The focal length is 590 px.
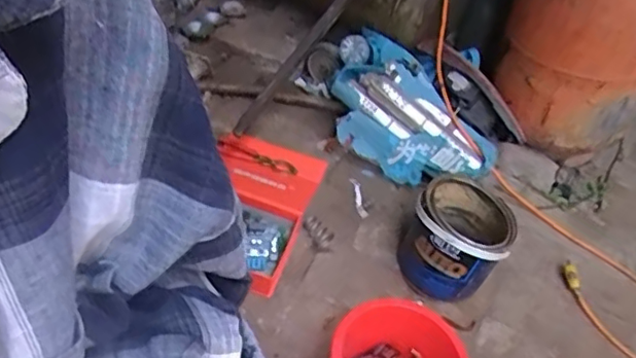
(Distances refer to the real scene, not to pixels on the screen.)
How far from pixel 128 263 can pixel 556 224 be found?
3.454 ft

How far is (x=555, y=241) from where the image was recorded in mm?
1147

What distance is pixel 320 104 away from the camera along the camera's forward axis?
1.244 m

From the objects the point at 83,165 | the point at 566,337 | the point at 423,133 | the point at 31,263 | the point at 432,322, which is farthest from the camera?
the point at 423,133

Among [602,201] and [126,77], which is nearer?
[126,77]

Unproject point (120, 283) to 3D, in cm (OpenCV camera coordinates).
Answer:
(-10.2, 5.4, 30.5)

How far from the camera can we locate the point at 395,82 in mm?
1185

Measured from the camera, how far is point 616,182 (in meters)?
1.291

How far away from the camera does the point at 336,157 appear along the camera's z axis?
1221mm

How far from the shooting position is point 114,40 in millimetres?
249

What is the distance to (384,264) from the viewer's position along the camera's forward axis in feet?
3.414

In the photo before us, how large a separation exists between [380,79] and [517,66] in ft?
0.950

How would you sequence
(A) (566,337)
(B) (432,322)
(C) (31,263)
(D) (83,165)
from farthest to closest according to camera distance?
(A) (566,337)
(B) (432,322)
(D) (83,165)
(C) (31,263)

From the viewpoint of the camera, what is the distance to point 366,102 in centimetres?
117.9

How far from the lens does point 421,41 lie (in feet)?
4.004

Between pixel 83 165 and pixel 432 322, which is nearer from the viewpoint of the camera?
pixel 83 165

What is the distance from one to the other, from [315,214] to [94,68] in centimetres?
85.4

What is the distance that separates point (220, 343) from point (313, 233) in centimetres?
76.6

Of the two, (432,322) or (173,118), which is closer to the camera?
(173,118)

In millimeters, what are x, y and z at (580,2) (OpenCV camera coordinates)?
(450, -302, 1015)

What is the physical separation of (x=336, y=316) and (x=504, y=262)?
1.097 ft

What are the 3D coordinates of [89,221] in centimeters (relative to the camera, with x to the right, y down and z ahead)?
(-10.3, 1.9, 26.6)

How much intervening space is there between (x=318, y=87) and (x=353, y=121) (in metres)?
0.226
